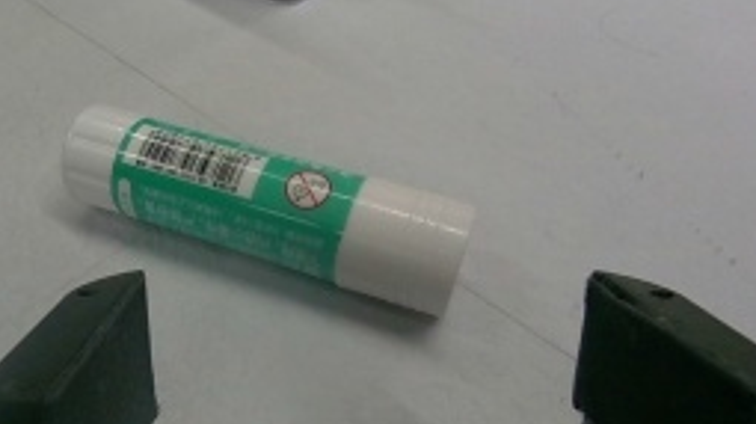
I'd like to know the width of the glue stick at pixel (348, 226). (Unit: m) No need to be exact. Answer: 0.02 m wide.
